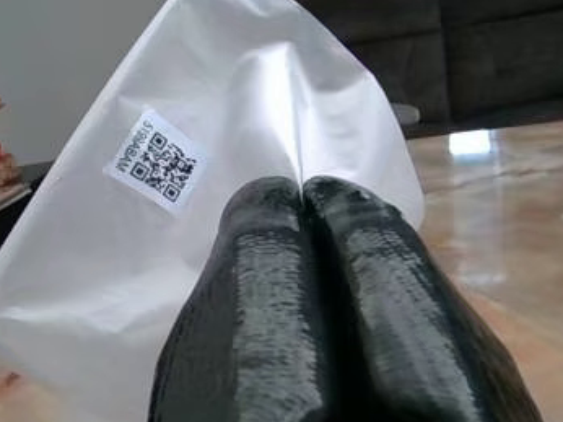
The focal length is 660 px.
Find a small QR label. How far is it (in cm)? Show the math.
Position in the image: (158, 162)
Edges: (126, 139), (194, 185)
Span in the image = sqrt((194 - 126)^2 + (185 - 139)^2) = 82 px
Real span: about 1.5 cm
Distance = focal length * real span / span in the image = 660 * 1.5 / 82 = 12.1 cm
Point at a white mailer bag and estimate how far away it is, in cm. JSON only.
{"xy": [233, 92], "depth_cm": 13.5}
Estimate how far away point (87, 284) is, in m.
0.116
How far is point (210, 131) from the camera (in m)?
0.132
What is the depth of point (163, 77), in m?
0.131
